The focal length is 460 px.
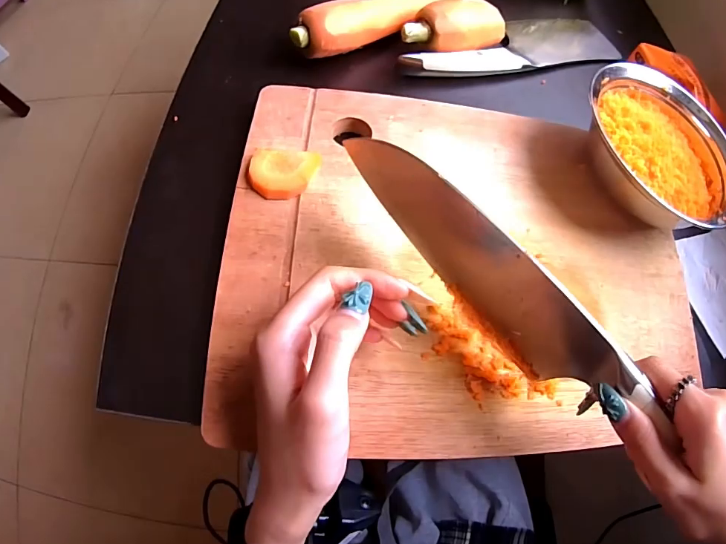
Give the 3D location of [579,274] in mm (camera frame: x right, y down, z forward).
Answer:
(150, 2, 294)

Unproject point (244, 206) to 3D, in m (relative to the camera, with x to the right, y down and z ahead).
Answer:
(-0.077, -0.042, 0.287)

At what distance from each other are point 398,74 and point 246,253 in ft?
0.713

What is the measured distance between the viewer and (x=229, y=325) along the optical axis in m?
0.257

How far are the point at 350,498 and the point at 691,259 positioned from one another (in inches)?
13.67

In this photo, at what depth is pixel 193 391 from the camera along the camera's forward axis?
24.1cm

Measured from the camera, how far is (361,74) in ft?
1.219

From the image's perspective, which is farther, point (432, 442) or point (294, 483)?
point (432, 442)

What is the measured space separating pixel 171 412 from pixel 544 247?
263mm

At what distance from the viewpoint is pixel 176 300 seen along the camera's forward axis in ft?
0.863

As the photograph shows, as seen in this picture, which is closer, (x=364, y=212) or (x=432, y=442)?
(x=432, y=442)

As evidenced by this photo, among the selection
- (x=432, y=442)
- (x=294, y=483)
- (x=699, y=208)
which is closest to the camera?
(x=294, y=483)

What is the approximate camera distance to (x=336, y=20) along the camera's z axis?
333 millimetres

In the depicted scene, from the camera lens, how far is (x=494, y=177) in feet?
1.040

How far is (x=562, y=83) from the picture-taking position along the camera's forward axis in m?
0.401

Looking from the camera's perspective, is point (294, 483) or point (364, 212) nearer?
point (294, 483)

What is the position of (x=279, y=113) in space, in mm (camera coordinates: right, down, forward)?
(-63, -116, 319)

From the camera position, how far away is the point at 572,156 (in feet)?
1.095

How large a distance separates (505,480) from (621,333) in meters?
0.281

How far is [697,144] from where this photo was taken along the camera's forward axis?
0.322m

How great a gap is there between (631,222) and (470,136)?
14.8cm

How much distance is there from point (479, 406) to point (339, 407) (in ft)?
0.356

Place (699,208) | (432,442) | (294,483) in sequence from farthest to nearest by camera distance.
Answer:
(699,208), (432,442), (294,483)
